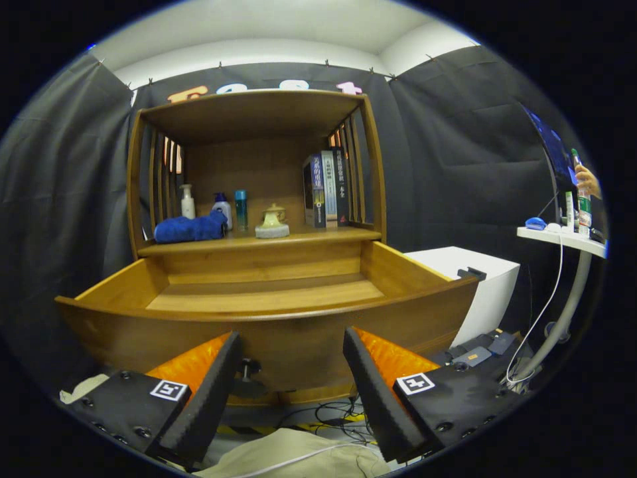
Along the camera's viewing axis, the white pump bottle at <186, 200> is 60 cm out.
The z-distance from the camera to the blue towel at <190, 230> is 43 cm.
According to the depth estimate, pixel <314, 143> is 75 cm from the camera.
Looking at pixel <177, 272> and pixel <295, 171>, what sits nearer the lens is pixel <177, 272>.
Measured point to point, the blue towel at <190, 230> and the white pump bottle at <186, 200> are 24 cm apart.
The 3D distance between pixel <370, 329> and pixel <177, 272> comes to 48 cm.
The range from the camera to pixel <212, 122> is 48 cm.
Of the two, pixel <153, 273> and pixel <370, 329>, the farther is pixel <153, 273>.
